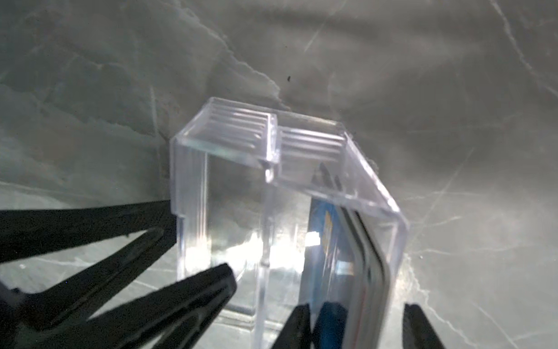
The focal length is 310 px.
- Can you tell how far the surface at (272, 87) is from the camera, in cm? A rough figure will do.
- about 13cm
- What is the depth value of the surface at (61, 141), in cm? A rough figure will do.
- about 17cm
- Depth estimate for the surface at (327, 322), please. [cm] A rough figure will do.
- about 8cm
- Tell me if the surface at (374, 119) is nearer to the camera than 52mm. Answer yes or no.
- no
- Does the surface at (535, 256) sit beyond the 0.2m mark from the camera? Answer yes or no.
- no
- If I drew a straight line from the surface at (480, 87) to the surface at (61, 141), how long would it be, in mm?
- about 187mm
